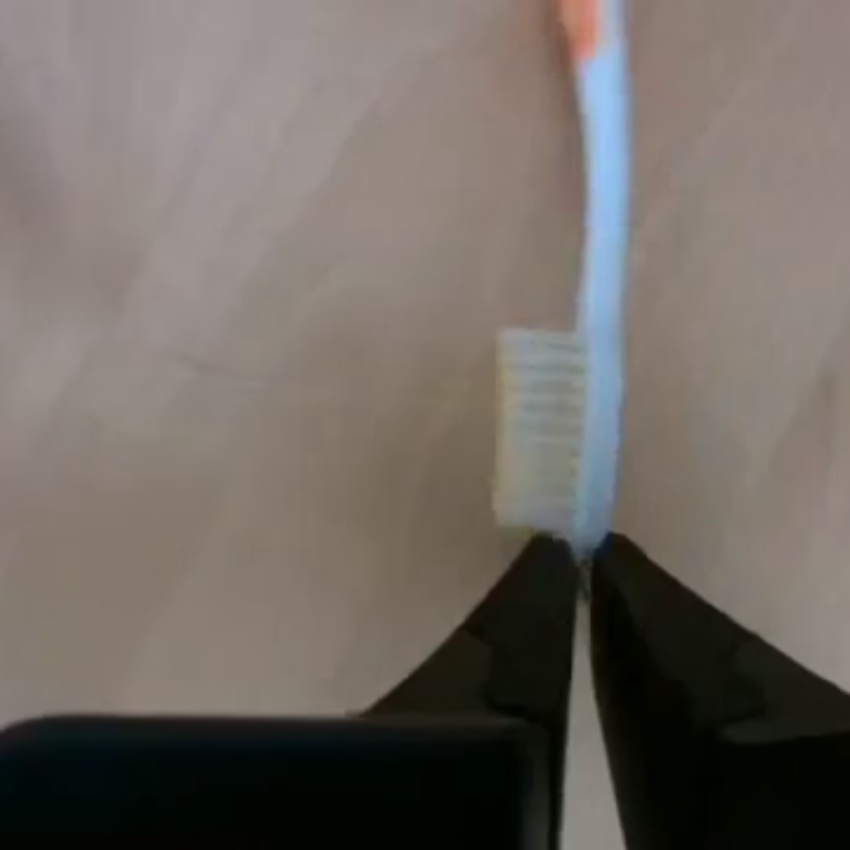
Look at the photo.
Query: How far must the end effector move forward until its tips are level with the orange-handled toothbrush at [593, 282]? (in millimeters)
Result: 14 mm
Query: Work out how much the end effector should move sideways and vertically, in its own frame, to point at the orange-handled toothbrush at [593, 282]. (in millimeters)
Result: right by 3 mm, up by 38 mm
